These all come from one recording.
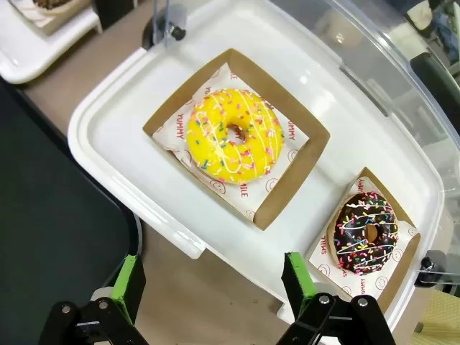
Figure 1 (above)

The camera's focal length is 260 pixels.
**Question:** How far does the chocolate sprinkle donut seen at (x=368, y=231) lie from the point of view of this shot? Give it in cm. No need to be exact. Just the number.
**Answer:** 25

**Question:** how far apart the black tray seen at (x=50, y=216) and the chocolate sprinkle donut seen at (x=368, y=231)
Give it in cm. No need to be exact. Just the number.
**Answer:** 33

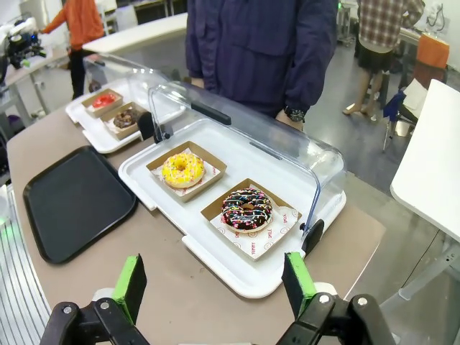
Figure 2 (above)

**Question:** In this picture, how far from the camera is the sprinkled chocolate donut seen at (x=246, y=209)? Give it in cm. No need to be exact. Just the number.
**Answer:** 47

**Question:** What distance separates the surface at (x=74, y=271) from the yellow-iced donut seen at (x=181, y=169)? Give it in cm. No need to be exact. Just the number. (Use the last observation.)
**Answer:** 32

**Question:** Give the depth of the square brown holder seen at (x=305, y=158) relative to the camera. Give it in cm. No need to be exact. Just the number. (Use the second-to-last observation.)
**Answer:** 26

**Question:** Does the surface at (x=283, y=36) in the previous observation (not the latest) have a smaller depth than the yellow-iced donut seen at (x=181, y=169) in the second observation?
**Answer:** Yes.

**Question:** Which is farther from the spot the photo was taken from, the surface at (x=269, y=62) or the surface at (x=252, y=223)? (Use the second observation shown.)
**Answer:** surface at (x=269, y=62)

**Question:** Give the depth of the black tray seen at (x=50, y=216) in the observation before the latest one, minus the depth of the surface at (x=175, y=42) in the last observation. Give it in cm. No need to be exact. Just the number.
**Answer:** -179

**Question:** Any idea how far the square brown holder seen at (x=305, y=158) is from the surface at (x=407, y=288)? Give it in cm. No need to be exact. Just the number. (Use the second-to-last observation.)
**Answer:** 23

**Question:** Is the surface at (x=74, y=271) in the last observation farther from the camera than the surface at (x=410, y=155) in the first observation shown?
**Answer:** Yes.

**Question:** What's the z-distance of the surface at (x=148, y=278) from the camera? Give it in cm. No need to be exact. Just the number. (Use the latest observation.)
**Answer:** 42

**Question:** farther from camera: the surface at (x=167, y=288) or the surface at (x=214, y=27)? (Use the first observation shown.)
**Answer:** surface at (x=214, y=27)

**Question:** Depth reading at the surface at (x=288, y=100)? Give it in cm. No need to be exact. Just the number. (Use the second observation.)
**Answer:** 75

